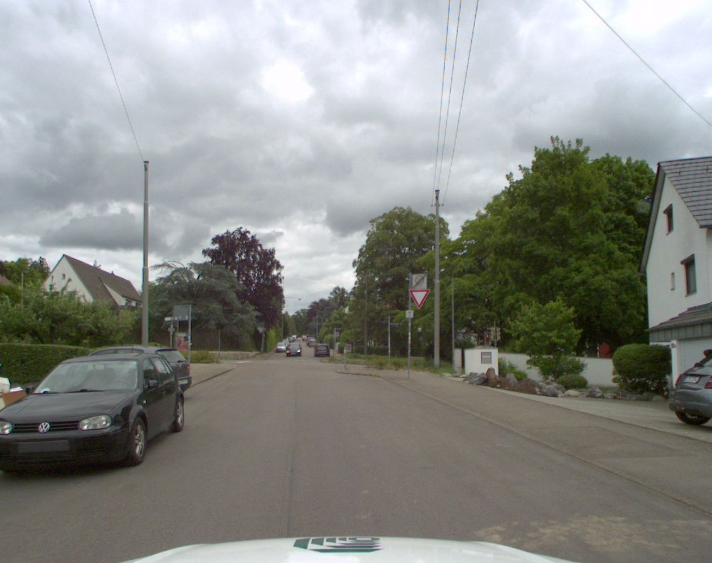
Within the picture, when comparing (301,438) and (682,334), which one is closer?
(301,438)

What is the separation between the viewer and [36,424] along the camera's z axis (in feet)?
17.7

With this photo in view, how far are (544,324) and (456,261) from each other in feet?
69.7

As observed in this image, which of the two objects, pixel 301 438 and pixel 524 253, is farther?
pixel 524 253

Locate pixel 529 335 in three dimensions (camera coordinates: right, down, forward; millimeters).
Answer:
(8172, 2602, 25437)

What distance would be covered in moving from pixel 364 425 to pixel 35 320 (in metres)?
20.0

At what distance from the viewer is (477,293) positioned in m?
43.2

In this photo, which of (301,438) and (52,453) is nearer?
(52,453)

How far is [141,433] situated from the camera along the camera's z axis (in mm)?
6603

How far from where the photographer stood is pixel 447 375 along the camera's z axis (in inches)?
896

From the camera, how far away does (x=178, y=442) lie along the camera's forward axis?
7.87m

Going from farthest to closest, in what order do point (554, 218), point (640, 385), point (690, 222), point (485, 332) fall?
point (485, 332)
point (554, 218)
point (640, 385)
point (690, 222)

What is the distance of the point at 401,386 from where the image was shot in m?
18.4

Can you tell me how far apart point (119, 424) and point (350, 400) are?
8.01 m

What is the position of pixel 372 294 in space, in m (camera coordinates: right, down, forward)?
(1.62, 1.48, 57.78)

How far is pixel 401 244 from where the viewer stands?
2250 inches

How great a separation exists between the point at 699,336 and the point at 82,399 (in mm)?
16887

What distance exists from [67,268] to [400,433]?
6256cm

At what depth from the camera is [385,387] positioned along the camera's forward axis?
58.1 feet

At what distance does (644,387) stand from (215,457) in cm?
2008

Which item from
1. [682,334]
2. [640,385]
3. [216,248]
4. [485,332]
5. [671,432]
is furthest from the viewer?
[216,248]

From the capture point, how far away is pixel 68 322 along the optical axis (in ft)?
73.9

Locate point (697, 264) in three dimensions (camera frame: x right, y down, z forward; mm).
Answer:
(11620, -493, 18814)
